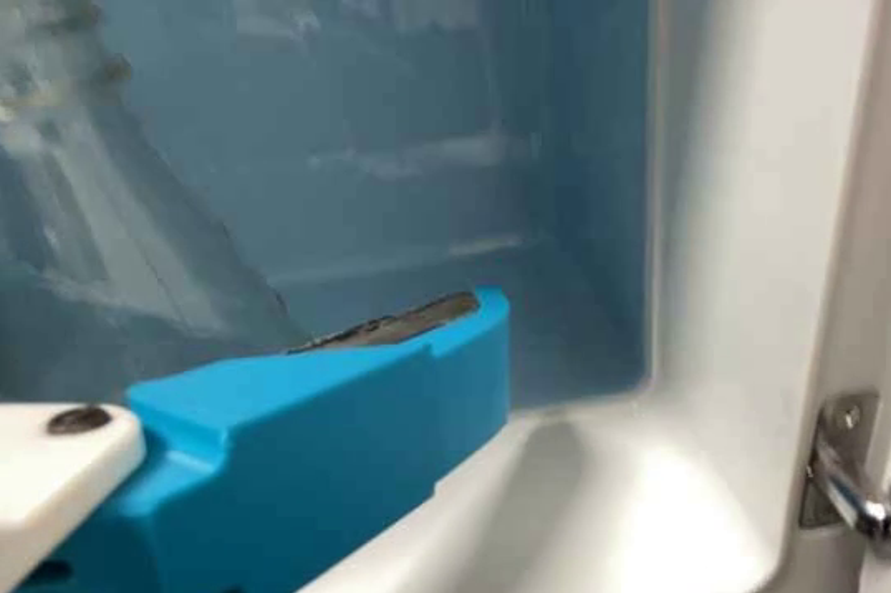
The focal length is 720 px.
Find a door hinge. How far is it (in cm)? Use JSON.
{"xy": [838, 489], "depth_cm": 13.8}
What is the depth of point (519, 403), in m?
0.23
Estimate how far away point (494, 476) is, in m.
0.20
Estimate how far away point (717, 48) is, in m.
0.14
